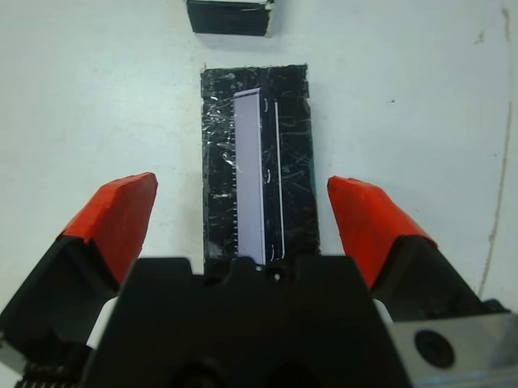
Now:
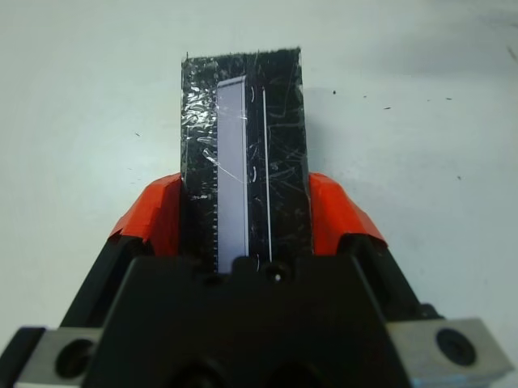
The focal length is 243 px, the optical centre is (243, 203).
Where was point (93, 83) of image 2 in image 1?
out of view
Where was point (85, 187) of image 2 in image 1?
out of view
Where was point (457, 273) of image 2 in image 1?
[381, 26]
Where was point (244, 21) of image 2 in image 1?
out of view
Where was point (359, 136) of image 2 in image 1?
out of view
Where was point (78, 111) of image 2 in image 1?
out of view
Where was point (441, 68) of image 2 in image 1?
out of view
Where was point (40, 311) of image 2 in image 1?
[59, 14]
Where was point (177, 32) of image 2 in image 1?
out of view
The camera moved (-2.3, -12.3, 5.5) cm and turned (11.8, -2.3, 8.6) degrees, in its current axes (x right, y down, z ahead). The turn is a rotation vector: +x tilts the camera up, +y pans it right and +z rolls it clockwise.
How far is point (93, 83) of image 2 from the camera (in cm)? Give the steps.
Same point in image 1: out of view, so can't triangulate
Depth by eye ≈ 16.0 cm
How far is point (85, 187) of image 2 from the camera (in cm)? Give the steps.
Same point in image 1: out of view, so can't triangulate
Depth by eye ≈ 13.8 cm
